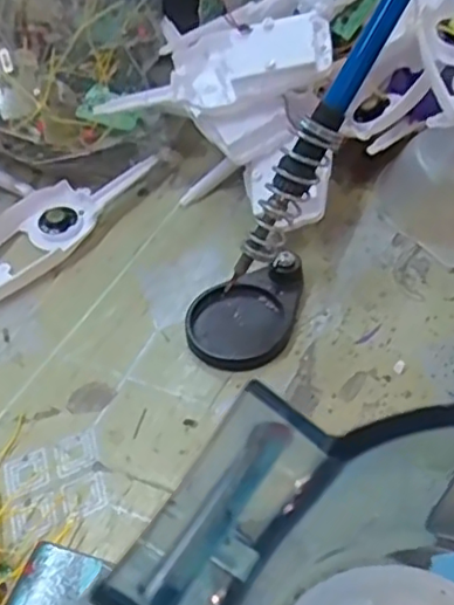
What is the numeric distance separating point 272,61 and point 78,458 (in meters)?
0.287

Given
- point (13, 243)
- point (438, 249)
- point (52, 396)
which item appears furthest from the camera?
point (13, 243)

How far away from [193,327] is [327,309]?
89 mm

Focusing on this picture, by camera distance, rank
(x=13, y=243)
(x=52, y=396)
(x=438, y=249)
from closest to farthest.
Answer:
(x=52, y=396) < (x=438, y=249) < (x=13, y=243)

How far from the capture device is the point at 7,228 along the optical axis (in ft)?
1.764

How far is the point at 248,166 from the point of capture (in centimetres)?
51.5

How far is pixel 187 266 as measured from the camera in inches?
20.13

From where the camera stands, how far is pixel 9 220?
0.539 m

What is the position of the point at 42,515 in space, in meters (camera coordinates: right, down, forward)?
(-0.104, 0.120, 0.383)

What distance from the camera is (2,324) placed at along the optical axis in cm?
48.4

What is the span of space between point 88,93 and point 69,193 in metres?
0.075

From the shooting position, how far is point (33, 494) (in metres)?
0.393

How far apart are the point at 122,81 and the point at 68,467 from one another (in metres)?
0.321

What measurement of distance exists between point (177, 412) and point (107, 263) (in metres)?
0.138

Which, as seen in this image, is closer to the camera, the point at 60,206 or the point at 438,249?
the point at 438,249

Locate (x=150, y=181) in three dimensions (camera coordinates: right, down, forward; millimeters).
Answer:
(-57, -88, 571)

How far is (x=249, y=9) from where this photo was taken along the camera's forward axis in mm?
545

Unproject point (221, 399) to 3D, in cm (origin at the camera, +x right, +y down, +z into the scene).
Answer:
(-0.3, 6.0, 42.4)

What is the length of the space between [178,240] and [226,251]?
3.9 cm

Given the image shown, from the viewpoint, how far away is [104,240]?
528mm

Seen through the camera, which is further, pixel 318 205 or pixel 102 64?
pixel 102 64

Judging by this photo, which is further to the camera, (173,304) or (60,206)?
(60,206)

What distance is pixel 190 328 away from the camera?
0.457m
